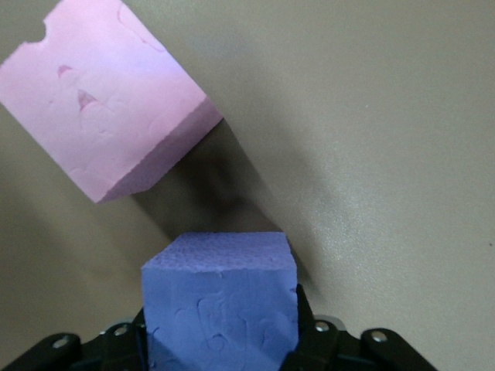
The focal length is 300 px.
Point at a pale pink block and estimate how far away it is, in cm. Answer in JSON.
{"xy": [98, 92], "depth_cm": 10.9}
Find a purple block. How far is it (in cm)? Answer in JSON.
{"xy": [219, 290], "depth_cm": 10.6}
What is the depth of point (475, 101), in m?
0.15
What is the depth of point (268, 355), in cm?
10.6
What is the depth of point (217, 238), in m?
0.15
